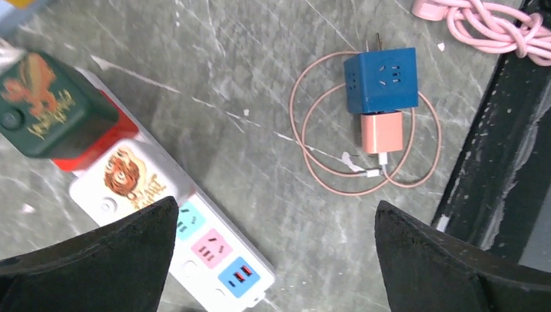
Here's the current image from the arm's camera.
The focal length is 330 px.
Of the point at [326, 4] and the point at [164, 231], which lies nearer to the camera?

The point at [164, 231]

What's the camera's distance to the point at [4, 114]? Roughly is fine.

Around 0.22m

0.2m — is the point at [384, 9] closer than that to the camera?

No

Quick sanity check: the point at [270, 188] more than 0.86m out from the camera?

No

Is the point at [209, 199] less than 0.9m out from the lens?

Yes

